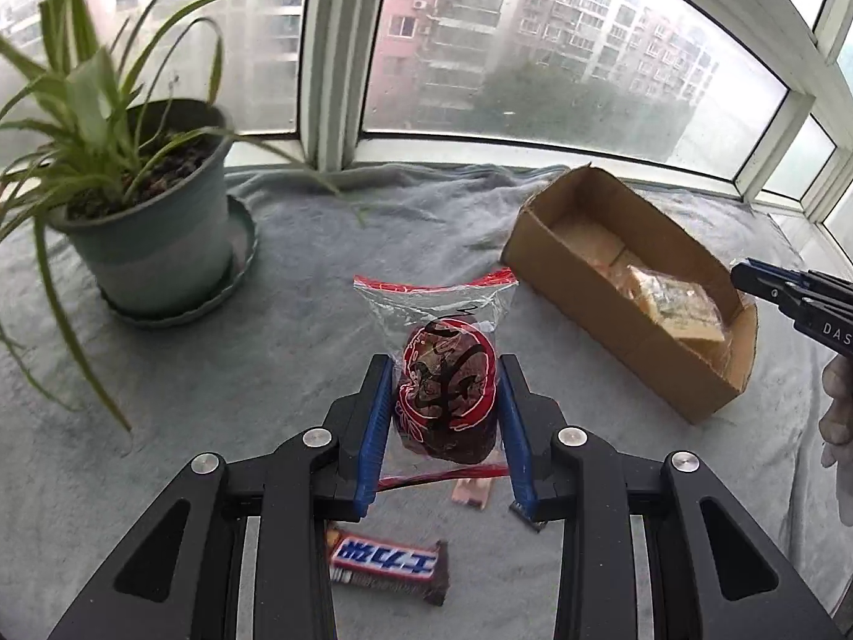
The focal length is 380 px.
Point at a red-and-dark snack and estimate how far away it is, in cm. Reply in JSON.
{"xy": [446, 391], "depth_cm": 9.5}
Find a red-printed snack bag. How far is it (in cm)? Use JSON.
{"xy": [436, 329], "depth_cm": 10.3}
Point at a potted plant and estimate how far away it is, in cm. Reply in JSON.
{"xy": [123, 175], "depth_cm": 16.6}
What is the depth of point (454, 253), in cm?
33.7
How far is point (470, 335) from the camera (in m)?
0.101
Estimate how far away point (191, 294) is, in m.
0.223
